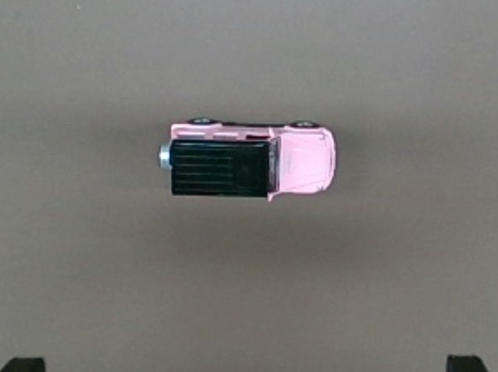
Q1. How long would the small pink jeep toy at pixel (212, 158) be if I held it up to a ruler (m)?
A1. 0.130 m.

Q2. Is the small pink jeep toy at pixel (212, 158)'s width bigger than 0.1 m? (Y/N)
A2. N.

